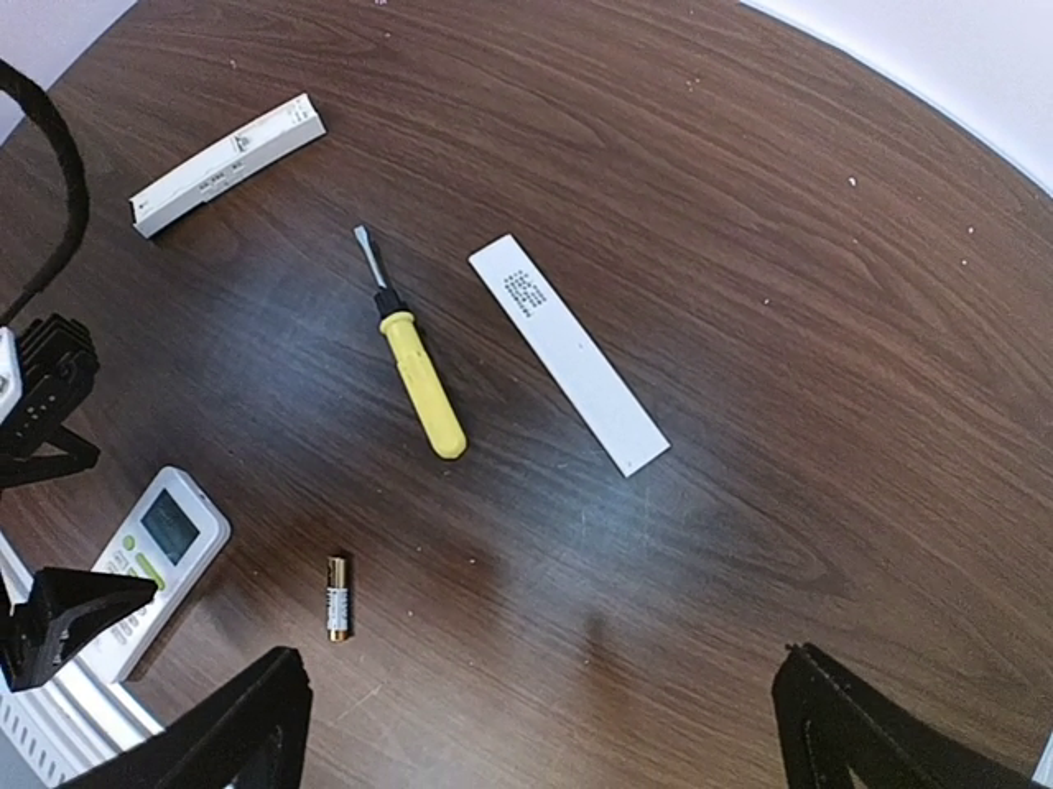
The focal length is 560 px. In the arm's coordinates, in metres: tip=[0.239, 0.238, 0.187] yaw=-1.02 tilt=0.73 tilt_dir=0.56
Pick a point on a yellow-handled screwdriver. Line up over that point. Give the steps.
Yellow-handled screwdriver: at (418, 373)
Where the gripper would land: (547, 614)
Offset right in the image ≈ -0.063 m
Offset up in the image ≈ 0.120 m
Image right, in the arm's axes = (cos(yaw), sin(yaw)) = (cos(-1.02), sin(-1.02)) = (0.523, -0.852)
Image up, in the arm's axes = (-sin(yaw), cos(yaw)) = (0.852, 0.523)
Move = offset right × image right + offset up × image up = -0.063 × (0.523, -0.852) + 0.120 × (0.852, 0.523) = (0.069, 0.116) m
Target = tip + move = (0.239, 0.238) + (0.069, 0.116) = (0.308, 0.354) m
Length of the move = √(0.069² + 0.116²) = 0.135 m
Lined up to begin with (within 0.02 m)? 0.135 ≥ 0.02, so no
